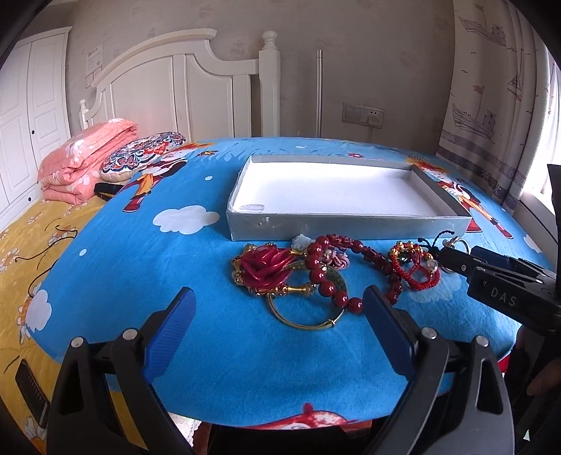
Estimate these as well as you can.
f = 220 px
(1) What's the length of the vector from the spot at (342, 131) to the spot at (343, 232), in millimetres?
Solution: 769
(2) What's the length of the vector from the spot at (251, 369) to the spot at (289, 171), in millimetres?
Solution: 279
(3) What's the length of the vector from the spot at (431, 93) to the spot at (279, 162), in millimetres?
Solution: 833
